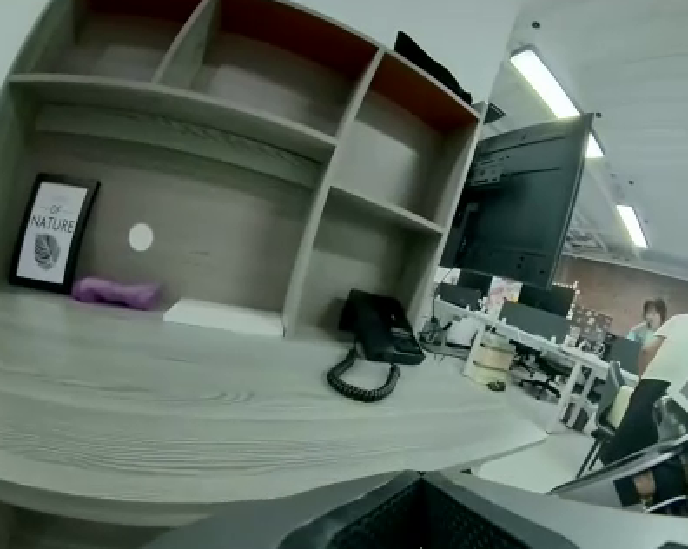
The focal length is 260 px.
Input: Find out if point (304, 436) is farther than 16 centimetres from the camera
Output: yes
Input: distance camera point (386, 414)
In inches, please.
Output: 10.3 inches
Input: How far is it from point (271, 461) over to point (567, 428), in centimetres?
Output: 291.8 centimetres
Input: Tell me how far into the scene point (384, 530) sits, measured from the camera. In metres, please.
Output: 0.062 metres
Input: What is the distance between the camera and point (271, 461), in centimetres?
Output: 16.5 centimetres
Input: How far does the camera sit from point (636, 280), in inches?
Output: 115.6 inches
